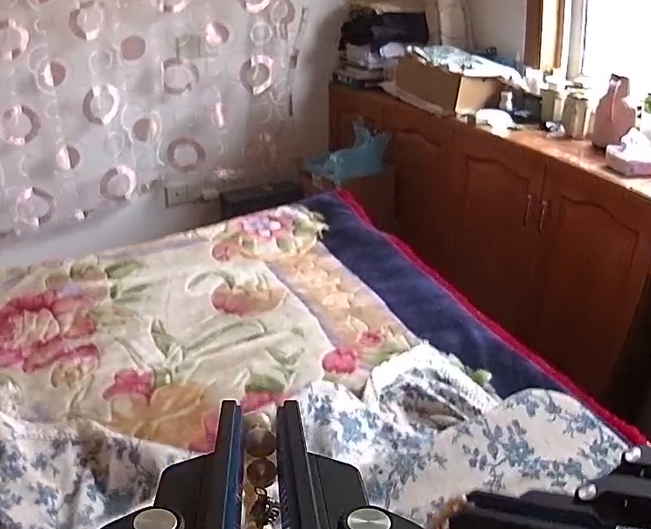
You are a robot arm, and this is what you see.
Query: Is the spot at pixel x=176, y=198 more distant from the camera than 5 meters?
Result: No.
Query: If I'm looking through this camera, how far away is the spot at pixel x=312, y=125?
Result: 227.4 centimeters.
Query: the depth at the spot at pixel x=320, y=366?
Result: 96.8 centimeters.
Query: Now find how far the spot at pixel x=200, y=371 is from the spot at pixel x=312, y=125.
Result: 155.9 centimeters.
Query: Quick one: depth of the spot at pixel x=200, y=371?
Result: 94.3 centimeters.
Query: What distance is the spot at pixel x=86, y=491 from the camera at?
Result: 66.0 centimeters.
